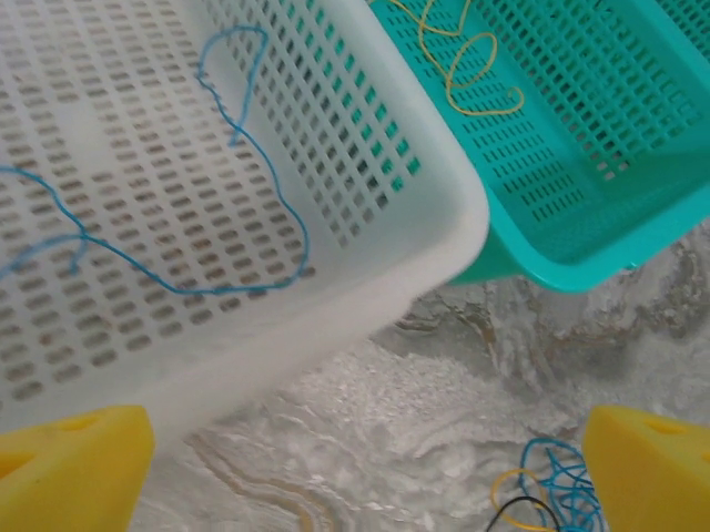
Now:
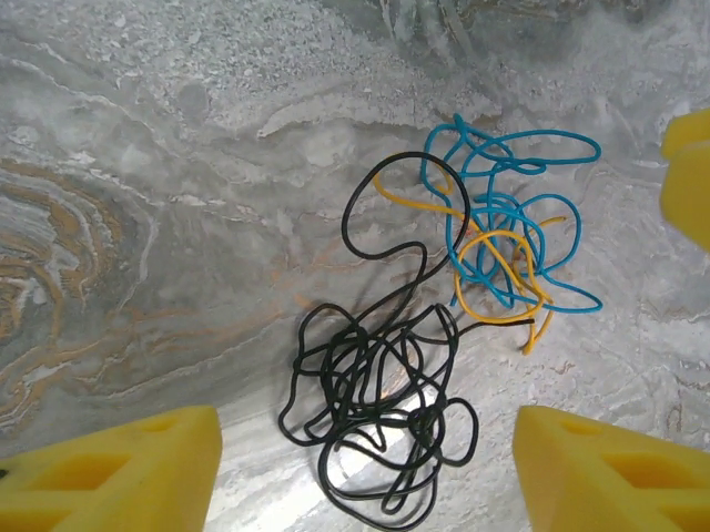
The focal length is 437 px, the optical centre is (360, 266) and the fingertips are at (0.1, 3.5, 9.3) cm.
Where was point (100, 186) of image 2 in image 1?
[325, 497]
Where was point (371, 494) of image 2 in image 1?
out of view
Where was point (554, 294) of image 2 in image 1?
out of view
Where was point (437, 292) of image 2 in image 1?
out of view
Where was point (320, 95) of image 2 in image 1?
[452, 424]
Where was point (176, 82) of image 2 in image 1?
[370, 423]
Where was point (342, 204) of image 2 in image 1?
[467, 507]
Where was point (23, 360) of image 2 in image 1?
out of view
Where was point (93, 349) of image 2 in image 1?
out of view
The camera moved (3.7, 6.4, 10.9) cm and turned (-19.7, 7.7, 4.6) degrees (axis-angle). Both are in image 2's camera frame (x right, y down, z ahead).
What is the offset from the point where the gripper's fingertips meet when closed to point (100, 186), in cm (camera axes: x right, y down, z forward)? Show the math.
In image 1: (325, 497)
Lens distortion: small
With the camera's turn undone = (325, 497) rotated by (19.7, -7.7, -4.6) degrees = (283, 335)
Parallax in x = 283 - 100 = 183 px
Pixels from centre = 283 - 360 = -77 px
Depth = (focal length × move right - pixels from centre × move ahead) / parallax = (437 × 3.7 - (-77) × 10.9) / 183 = (1616.9 - (-839.3)) / 183 = 2456.2 / 183 = 13.4 cm
Right of the camera = (x - centre x) × depth / focal length = (100 - 360) × 13.4 / 437 = -8.0 cm
Down from the camera = (y - centre y) × depth / focal length = (186 - 266) × 13.4 / 437 = -2.5 cm
From the fingertips = (right, down, depth) - fingertips = (-8.0, -2.5, 13.4) - (0.1, 3.5, 9.3) = (-8.1, -6.0, 4.1) cm
Between the fingers? no
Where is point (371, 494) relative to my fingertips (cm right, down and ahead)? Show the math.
In image 1: out of view, so can't triangulate
Depth by eye ≈ 15.6 cm
Right of the camera = (x - centre x) × depth / focal length = (371 - 360) × 15.6 / 437 = 0.4 cm
Down from the camera = (y - centre y) × depth / focal length = (494 - 266) × 15.6 / 437 = 8.1 cm
From the fingertips = (right, down, depth) - fingertips = (0.4, 8.1, 15.6) - (0.1, 3.5, 9.3) = (0.3, 4.6, 6.3) cm
Between the fingers? no
